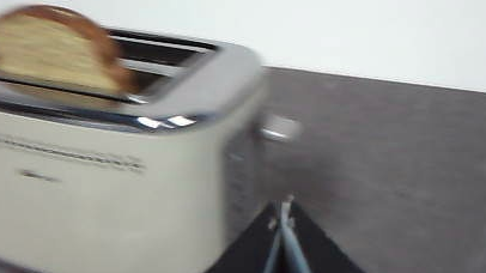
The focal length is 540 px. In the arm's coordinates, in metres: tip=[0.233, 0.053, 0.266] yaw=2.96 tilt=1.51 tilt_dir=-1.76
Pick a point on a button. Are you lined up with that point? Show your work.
Button: pixel (280, 129)
Spot straight below the gripper: below the picture
Offset right in the picture ≈ 0.003 m
Offset up in the picture ≈ 0.286 m
Picture right, in the arm's axes = (cos(yaw), sin(yaw)) = (cos(2.96), sin(2.96)) = (-0.984, 0.181)
Picture up, in the arm's axes = (-sin(yaw), cos(yaw)) = (-0.181, -0.984)
Move = offset right × picture right + offset up × picture up = 0.003 × (-0.984, 0.181) + 0.286 × (-0.181, -0.984) = (-0.055, -0.281) m
Goal = tip + move = (0.233, 0.053) + (-0.055, -0.281) = (0.178, -0.228) m
Length of the move = √((-0.055)² + (-0.281)²) = 0.286 m
Lined up (within 0.02 m)? 0.286 ≥ 0.02, so no
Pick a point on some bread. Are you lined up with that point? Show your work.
Bread: pixel (52, 52)
Spot straight below the gripper: below the picture
Offset right in the picture ≈ -0.161 m
Offset up in the picture ≈ 0.265 m
Picture right, in the arm's axes = (cos(yaw), sin(yaw)) = (cos(2.96), sin(2.96)) = (-0.984, 0.181)
Picture up, in the arm's axes = (-sin(yaw), cos(yaw)) = (-0.181, -0.984)
Move = offset right × picture right + offset up × picture up = -0.161 × (-0.984, 0.181) + 0.265 × (-0.181, -0.984) = (0.110, -0.290) m
Goal = tip + move = (0.233, 0.053) + (0.110, -0.290) = (0.343, -0.237) m
Length of the move = √(0.110² + (-0.290)²) = 0.310 m
Lined up (within 0.02 m)? 0.310 ≥ 0.02, so no
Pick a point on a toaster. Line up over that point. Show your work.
Toaster: pixel (92, 173)
Spot straight below the gripper: below the picture
Offset right in the picture ≈ -0.127 m
Offset up in the picture ≈ 0.224 m
Picture right, in the arm's axes = (cos(yaw), sin(yaw)) = (cos(2.96), sin(2.96)) = (-0.984, 0.181)
Picture up, in the arm's axes = (-sin(yaw), cos(yaw)) = (-0.181, -0.984)
Move = offset right × picture right + offset up × picture up = -0.127 × (-0.984, 0.181) + 0.224 × (-0.181, -0.984) = (0.084, -0.243) m
Goal = tip + move = (0.233, 0.053) + (0.084, -0.243) = (0.317, -0.190) m
Length of the move = √(0.084² + (-0.243)²) = 0.257 m
Already lined up (within 0.02 m)? 0.257 ≥ 0.02, so no
